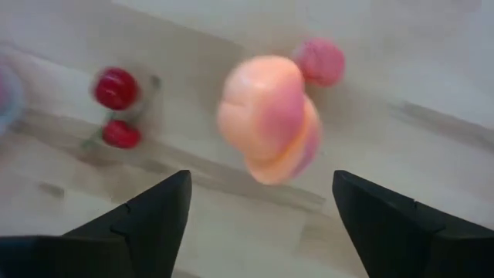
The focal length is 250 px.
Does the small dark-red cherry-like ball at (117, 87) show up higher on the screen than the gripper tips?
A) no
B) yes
B)
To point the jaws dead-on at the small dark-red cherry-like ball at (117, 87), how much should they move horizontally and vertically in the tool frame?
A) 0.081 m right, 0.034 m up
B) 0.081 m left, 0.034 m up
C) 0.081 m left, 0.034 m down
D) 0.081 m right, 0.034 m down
B)
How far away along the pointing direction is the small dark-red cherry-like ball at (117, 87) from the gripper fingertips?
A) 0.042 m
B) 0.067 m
A)
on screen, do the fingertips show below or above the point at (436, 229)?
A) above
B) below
A)
